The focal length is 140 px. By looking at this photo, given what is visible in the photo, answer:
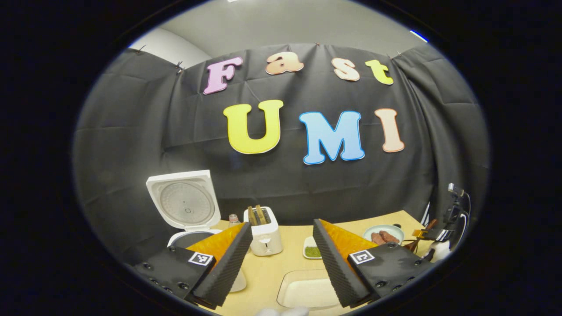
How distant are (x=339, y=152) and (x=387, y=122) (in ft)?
1.407

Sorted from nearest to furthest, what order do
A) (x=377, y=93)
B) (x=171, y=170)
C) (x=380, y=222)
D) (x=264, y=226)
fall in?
(x=264, y=226) < (x=380, y=222) < (x=377, y=93) < (x=171, y=170)

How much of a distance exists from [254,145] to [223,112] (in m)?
0.336

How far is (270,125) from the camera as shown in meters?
0.780

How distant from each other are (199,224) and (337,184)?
757 mm

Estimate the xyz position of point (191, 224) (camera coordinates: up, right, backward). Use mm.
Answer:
(-306, -376, -441)

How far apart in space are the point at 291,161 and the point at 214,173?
0.492 m

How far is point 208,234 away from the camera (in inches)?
16.98

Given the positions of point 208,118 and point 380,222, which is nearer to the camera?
point 380,222

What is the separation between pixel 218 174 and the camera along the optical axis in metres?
0.816

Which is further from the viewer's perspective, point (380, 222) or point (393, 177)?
point (393, 177)

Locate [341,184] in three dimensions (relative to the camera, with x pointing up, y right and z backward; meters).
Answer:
(-0.161, 0.359, -0.768)

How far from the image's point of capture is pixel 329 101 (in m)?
0.746

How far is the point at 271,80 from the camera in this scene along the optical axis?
0.773 meters

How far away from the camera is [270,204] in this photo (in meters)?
0.818

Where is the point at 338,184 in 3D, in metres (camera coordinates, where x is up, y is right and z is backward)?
(-0.167, 0.340, -0.770)

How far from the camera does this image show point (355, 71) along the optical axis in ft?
2.336

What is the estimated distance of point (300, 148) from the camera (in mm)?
780

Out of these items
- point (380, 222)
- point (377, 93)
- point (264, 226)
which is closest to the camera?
point (264, 226)

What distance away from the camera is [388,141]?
698 millimetres

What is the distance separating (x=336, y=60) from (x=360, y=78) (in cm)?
24.1

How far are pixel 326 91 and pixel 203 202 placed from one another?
36.31 inches

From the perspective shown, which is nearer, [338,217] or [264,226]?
[264,226]
